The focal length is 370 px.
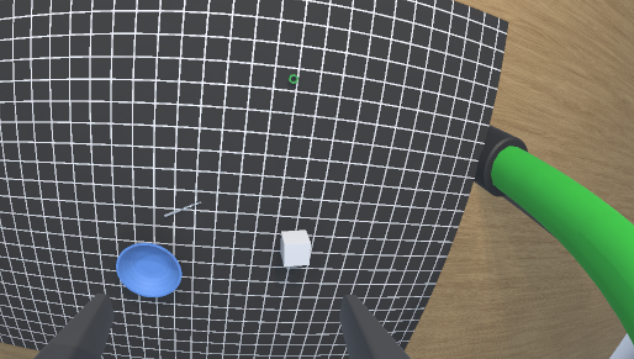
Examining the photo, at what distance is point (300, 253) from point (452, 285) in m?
1.603

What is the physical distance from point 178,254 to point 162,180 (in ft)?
0.346

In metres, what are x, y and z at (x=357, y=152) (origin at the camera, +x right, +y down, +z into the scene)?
(0.049, -0.033, 0.447)

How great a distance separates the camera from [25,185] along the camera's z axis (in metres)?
0.359

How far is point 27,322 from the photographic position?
0.430m

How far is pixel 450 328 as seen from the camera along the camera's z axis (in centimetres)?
194.2

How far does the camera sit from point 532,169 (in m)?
0.408

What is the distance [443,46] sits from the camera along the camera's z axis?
42.1 cm

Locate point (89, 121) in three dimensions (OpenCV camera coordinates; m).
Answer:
(-0.254, -0.070, 0.357)

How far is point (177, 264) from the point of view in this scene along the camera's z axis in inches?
16.69

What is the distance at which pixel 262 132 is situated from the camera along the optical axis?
41.1cm

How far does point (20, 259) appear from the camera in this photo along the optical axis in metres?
0.391
